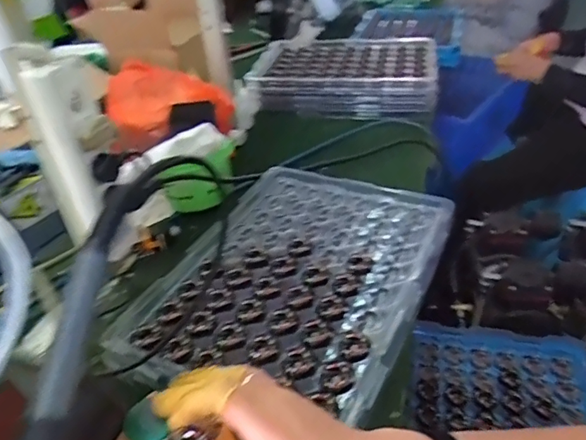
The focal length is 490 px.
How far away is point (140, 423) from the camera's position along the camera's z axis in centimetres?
35.3

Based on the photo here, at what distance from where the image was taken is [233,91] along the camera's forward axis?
0.910 metres

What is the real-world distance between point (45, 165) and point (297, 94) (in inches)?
21.42

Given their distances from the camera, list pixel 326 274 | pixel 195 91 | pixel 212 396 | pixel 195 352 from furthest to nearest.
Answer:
pixel 195 91
pixel 326 274
pixel 195 352
pixel 212 396

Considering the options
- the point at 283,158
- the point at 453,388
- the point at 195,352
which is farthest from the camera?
the point at 283,158

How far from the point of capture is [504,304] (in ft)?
2.821

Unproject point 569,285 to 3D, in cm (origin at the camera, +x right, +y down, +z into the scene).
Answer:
(48.9, 11.6, 86.8)

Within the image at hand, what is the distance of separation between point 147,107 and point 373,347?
508 millimetres

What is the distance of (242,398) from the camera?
0.324m

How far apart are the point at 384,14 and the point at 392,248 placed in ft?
4.132

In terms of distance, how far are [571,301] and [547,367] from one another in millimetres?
330

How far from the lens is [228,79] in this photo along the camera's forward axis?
2.944ft

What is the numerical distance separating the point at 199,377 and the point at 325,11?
4.681 ft

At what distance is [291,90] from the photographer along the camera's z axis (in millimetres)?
971

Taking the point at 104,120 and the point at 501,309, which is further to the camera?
the point at 501,309

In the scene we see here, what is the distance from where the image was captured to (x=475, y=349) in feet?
2.466

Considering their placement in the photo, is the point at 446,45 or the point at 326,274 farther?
the point at 446,45

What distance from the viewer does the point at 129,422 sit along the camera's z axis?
35.3 centimetres

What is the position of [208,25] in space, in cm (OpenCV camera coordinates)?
(-14.7, -33.8, 85.3)

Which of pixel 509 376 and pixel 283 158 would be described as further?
pixel 283 158

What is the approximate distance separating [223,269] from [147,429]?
25.6cm

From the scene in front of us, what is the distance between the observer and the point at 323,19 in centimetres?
155.2

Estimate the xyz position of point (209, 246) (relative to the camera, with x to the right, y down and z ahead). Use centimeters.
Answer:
(-11.2, 3.5, 66.2)
